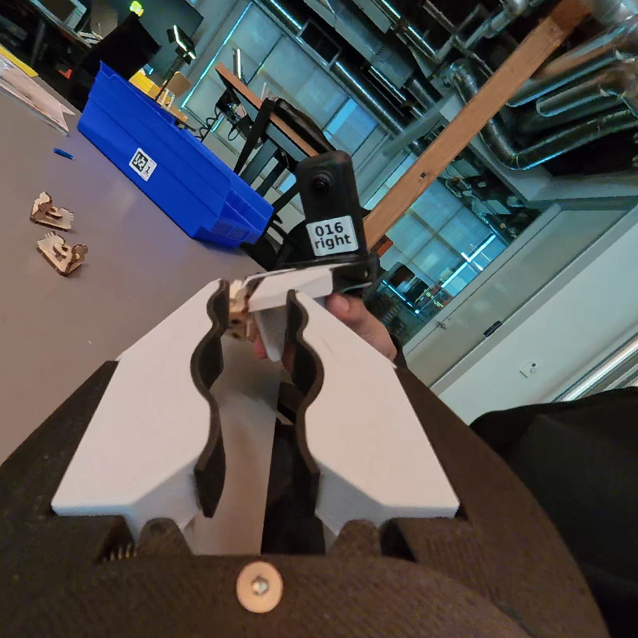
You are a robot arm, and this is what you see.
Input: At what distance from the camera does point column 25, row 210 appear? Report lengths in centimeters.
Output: 26.5
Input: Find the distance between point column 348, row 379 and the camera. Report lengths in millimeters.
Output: 91
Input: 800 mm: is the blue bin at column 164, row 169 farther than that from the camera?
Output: no
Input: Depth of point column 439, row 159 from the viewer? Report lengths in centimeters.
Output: 289.5
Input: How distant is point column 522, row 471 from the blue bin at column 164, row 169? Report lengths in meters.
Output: 0.547
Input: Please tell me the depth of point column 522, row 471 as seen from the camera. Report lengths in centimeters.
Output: 27.9
